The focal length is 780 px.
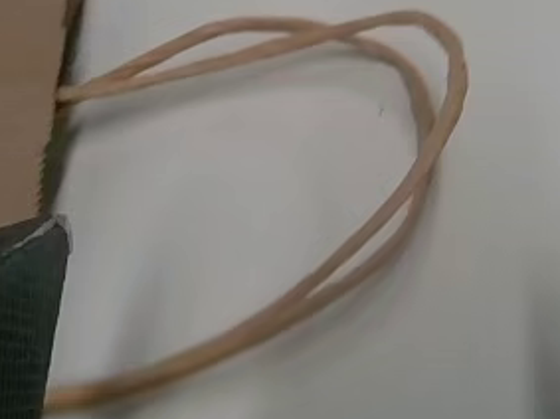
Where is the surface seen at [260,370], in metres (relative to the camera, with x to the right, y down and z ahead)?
(-0.004, 0.031, 0.152)

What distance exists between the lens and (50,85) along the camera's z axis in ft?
0.631

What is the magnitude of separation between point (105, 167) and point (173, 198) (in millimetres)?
22

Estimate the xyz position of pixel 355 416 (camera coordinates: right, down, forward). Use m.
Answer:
(0.014, 0.037, 0.142)

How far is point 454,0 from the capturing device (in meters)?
0.195

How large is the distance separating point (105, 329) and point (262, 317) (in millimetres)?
34

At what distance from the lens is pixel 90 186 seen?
19.0 cm

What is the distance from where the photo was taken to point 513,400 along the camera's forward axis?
0.137 meters

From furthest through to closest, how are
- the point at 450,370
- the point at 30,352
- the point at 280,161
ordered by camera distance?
the point at 280,161 → the point at 450,370 → the point at 30,352

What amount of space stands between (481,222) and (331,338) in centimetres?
3.8

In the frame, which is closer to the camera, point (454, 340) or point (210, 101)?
point (454, 340)

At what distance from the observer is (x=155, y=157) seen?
7.49 inches

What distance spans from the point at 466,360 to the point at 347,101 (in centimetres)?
7.0

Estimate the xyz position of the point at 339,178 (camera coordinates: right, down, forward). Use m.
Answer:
(0.013, -0.007, 0.173)

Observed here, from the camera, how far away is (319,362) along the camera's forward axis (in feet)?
0.492

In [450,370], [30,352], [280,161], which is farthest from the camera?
[280,161]

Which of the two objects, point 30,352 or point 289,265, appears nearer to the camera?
point 30,352

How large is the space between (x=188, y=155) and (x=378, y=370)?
72 mm

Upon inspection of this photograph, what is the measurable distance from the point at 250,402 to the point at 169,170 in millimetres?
63

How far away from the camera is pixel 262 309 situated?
0.522ft

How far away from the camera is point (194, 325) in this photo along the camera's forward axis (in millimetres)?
161

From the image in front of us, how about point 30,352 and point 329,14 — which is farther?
point 329,14

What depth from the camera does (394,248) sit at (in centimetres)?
15.9
